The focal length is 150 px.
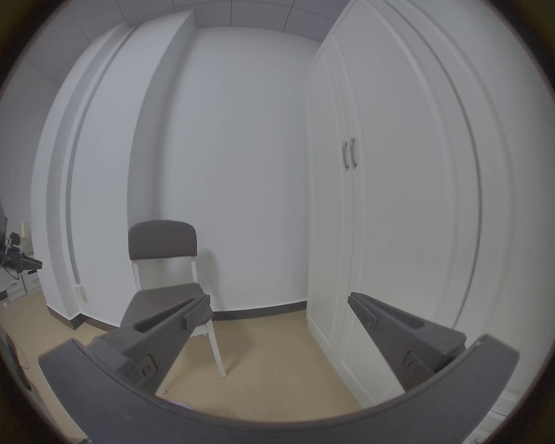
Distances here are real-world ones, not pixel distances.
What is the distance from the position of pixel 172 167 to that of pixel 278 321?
1.375 metres

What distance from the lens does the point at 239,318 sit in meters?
1.038

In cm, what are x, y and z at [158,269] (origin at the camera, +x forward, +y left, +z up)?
(88.6, 86.4, -34.8)

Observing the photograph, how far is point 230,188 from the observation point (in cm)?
98.5

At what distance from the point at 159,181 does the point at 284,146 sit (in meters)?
0.943

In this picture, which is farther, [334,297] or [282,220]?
[282,220]

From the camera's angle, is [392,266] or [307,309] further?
[307,309]

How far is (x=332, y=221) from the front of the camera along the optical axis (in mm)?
657

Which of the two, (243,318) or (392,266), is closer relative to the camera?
(392,266)

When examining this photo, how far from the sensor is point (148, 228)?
2.120 feet

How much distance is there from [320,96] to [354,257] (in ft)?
2.724

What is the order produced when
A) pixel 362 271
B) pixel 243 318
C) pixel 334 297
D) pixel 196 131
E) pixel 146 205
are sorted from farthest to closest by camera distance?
1. pixel 243 318
2. pixel 196 131
3. pixel 146 205
4. pixel 334 297
5. pixel 362 271

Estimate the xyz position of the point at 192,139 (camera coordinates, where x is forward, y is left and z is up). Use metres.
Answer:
(0.897, 0.596, 0.586)

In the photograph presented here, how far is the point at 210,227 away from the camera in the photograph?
3.187ft

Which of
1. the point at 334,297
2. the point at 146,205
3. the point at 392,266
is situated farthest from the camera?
the point at 146,205

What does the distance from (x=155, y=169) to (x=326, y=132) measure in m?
1.122

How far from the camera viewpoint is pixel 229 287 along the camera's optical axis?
1.019 meters

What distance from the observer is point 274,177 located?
104.9cm

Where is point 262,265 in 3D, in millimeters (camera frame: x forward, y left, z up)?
(1066, 103, -316)

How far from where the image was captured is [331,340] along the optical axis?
2.026ft

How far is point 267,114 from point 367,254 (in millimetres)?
1151

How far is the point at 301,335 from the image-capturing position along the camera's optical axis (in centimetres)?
87.1

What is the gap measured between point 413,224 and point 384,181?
152 mm
